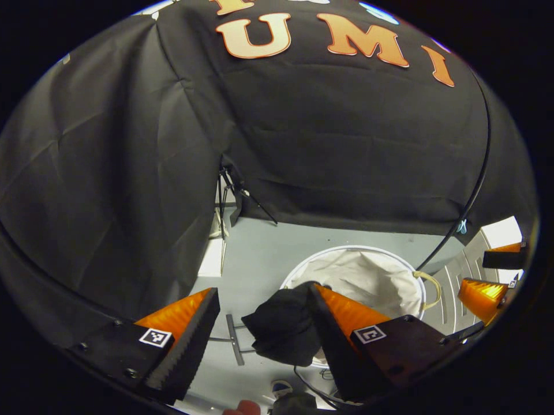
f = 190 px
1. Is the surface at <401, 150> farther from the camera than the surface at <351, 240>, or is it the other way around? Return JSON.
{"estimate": "surface at <351, 240>"}
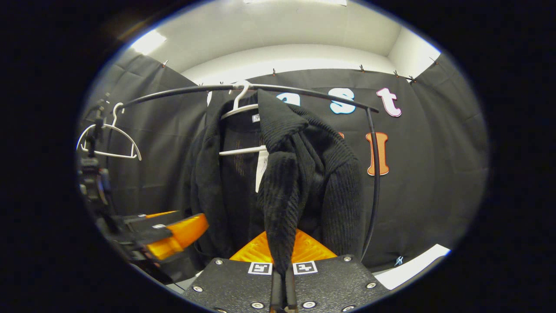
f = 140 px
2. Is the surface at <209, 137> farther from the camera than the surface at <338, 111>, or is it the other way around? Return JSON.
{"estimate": "surface at <338, 111>"}
